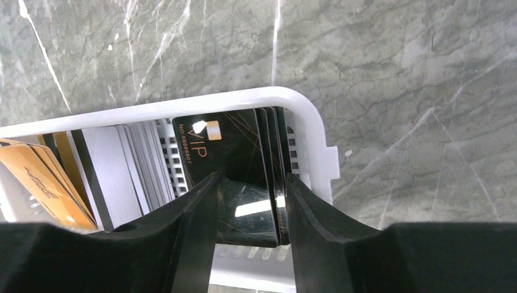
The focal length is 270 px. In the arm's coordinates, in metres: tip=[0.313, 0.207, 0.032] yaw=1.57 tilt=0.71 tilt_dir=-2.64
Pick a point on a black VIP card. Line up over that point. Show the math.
Black VIP card: at (217, 137)
Where the gripper would land: (253, 178)
Gap right in the image ≈ -0.019 m
Gap up in the image ≈ 0.023 m
Image right, in the arm's axes = (cos(yaw), sin(yaw)) = (cos(1.57), sin(1.57)) = (0.001, 1.000)
Image up, in the arm's axes = (-sin(yaw), cos(yaw)) = (-1.000, 0.001)
Move = gap right × image right + gap up × image up = -0.019 × (0.001, 1.000) + 0.023 × (-1.000, 0.001) = (-0.023, -0.019) m
New position = tip + move = (0.313, 0.207) + (-0.023, -0.019) = (0.290, 0.188) m
Distance to move = √((-0.023)² + (-0.019)²) = 0.030 m
Lined up before moving (within 0.02 m)? 0.030 ≥ 0.02, so no
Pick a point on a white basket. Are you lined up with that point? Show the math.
White basket: at (252, 268)
Where the gripper would land: (253, 178)
Gap right in the image ≈ 0.004 m
Gap up in the image ≈ -0.052 m
Image right, in the arm's axes = (cos(yaw), sin(yaw)) = (cos(1.57), sin(1.57)) = (0.001, 1.000)
Image up, in the arm's axes = (-sin(yaw), cos(yaw)) = (-1.000, 0.001)
Move = gap right × image right + gap up × image up = 0.004 × (0.001, 1.000) + (-0.052) × (-1.000, 0.001) = (0.052, 0.004) m
New position = tip + move = (0.313, 0.207) + (0.052, 0.004) = (0.365, 0.211) m
Distance to move = √(0.052² + 0.004²) = 0.052 m
Lined up (within 0.02 m)? 0.052 ≥ 0.02, so no
